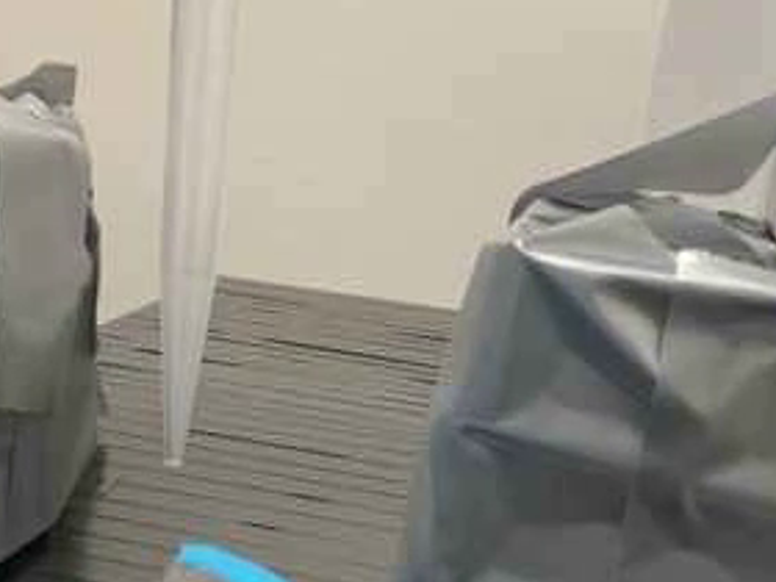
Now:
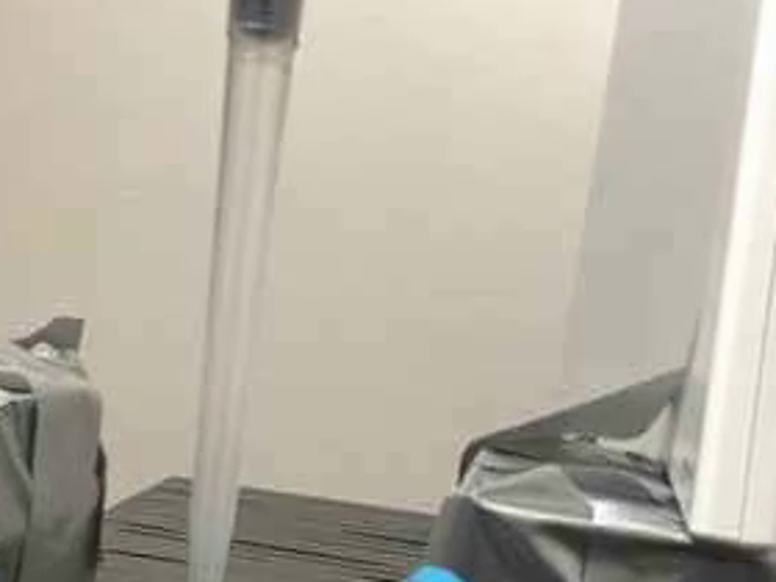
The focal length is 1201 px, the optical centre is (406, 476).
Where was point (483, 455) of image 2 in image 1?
[538, 206]
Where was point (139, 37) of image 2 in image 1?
out of view
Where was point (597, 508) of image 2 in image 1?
[682, 261]
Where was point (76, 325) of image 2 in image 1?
[68, 75]
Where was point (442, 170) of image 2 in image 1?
out of view
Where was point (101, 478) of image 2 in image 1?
[93, 250]
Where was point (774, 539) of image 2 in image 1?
out of view
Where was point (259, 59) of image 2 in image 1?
out of view
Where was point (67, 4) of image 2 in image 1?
out of view
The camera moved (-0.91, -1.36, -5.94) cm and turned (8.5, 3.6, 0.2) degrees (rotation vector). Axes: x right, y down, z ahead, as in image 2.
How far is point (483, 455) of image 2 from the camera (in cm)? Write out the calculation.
Same point in image 1: (538, 206)
Lens distortion: small
Corrected for the turn = (538, 206) rotated by (-8.5, -3.6, -0.2) degrees = (459, 389)
Shift in y = 389 - 455 = -66 px
Pixels from centre = 389 - 476 = -87 px
Depth = (focal length * move down - pixels from centre * move ahead) / shift = (1201 * (-1.36) - (-87) * (-5.94)) / (-66) = (-1633.36 - 516.78) / (-66) = -2150.14 / (-66) = 32.6 cm
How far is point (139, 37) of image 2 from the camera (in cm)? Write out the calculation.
Same point in image 1: out of view, so can't triangulate
Estimated depth: about 81.7 cm
